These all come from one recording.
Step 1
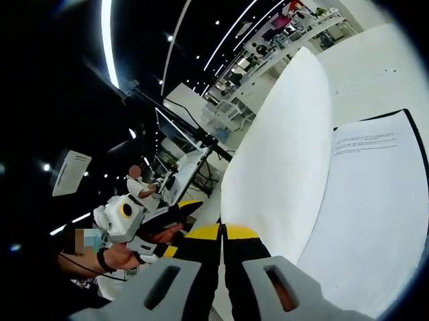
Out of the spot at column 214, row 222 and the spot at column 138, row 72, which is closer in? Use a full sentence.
Of the spot at column 214, row 222 and the spot at column 138, row 72, the shallower in depth is the spot at column 214, row 222.
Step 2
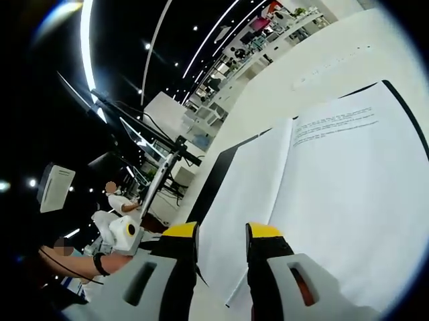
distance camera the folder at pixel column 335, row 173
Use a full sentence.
Relative to the camera, the folder at pixel column 335, row 173 sits at a depth of 0.1 meters.
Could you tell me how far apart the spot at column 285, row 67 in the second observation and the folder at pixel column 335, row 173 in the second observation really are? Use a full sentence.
In the real scene, the spot at column 285, row 67 in the second observation and the folder at pixel column 335, row 173 in the second observation are separated by 0.6 meters, point to point.
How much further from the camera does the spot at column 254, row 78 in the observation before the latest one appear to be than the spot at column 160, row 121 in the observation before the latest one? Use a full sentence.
Seen from the camera, the spot at column 254, row 78 in the observation before the latest one lies further off than the spot at column 160, row 121 in the observation before the latest one by about 1.8 meters.
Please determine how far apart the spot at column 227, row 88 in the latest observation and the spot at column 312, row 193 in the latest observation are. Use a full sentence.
The distance from the spot at column 227, row 88 in the latest observation to the spot at column 312, row 193 in the latest observation is 2.8 meters.
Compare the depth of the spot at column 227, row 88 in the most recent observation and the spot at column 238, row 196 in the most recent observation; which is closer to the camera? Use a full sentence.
The nearer to the camera, of the spot at column 227, row 88 in the most recent observation and the spot at column 238, row 196 in the most recent observation, is the spot at column 238, row 196 in the most recent observation.
